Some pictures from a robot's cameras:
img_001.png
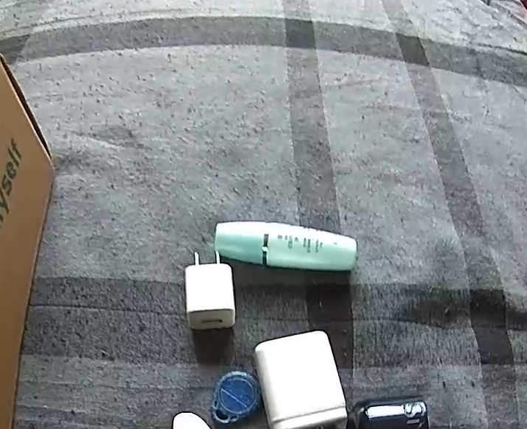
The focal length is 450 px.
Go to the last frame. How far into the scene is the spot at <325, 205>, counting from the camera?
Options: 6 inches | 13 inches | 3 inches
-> 13 inches
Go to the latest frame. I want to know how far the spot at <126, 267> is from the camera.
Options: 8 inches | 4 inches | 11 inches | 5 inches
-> 11 inches
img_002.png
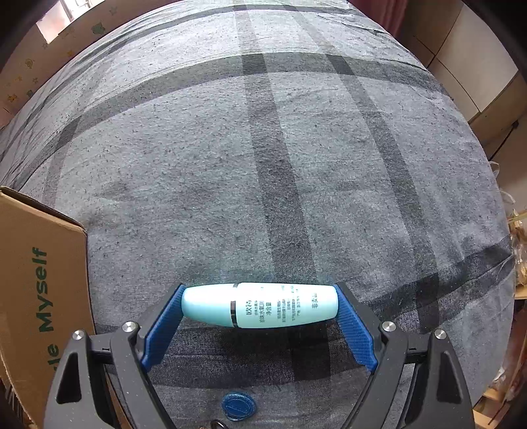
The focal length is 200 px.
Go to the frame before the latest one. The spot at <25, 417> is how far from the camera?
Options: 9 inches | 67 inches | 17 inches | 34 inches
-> 9 inches
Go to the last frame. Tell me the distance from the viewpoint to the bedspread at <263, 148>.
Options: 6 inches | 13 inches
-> 6 inches
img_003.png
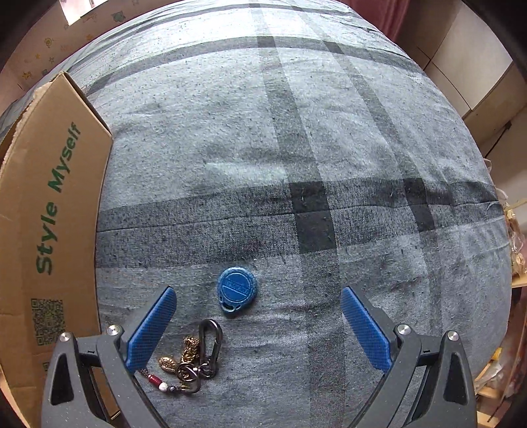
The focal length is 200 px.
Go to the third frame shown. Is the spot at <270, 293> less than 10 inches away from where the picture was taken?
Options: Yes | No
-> Yes
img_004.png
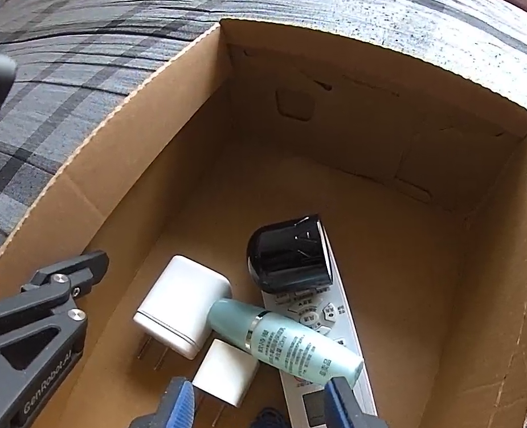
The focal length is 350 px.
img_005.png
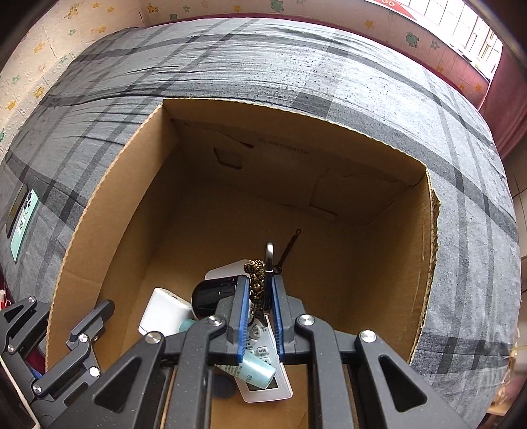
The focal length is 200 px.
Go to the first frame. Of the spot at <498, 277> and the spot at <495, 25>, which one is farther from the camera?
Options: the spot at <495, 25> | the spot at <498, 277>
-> the spot at <495, 25>
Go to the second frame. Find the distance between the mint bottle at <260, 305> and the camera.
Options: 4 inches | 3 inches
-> 4 inches
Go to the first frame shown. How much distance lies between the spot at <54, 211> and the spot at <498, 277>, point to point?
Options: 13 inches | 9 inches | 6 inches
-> 13 inches
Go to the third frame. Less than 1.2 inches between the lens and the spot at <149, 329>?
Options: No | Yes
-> No
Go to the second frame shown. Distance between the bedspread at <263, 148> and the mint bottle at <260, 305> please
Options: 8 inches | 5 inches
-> 5 inches
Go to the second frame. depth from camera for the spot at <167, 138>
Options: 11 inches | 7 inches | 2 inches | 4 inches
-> 7 inches
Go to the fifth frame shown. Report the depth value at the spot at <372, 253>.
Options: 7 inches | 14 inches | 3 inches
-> 7 inches
